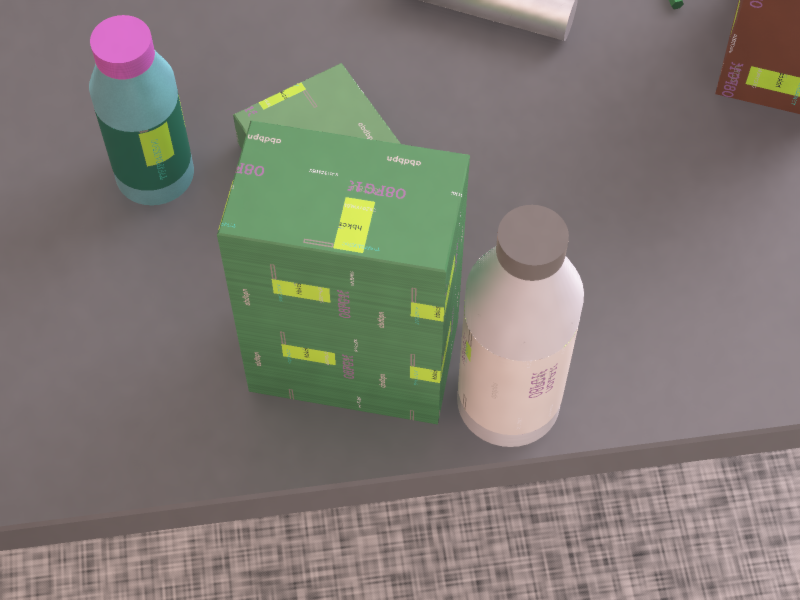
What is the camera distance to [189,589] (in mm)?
1420

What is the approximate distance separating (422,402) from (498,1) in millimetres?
262

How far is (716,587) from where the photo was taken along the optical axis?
1421 millimetres

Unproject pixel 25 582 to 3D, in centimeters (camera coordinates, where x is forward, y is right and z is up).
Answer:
(142.3, -35.5, -26.8)

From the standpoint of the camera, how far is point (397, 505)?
146.1 cm

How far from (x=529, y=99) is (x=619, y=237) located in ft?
0.34

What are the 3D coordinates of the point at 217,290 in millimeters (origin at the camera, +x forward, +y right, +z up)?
(806, -98, 5)

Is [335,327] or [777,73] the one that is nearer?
[335,327]

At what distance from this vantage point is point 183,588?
55.93 inches

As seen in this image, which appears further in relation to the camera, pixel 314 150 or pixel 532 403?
pixel 532 403

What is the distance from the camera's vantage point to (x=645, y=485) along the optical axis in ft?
4.83

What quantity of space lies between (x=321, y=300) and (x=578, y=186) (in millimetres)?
222

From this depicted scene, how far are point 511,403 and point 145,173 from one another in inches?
9.44

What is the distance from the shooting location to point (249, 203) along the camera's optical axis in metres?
0.65

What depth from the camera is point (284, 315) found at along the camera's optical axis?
2.275 feet

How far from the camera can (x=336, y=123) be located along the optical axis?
824mm

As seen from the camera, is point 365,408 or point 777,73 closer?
point 365,408

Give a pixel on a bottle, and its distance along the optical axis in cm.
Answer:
[139, 113], 76.0 cm
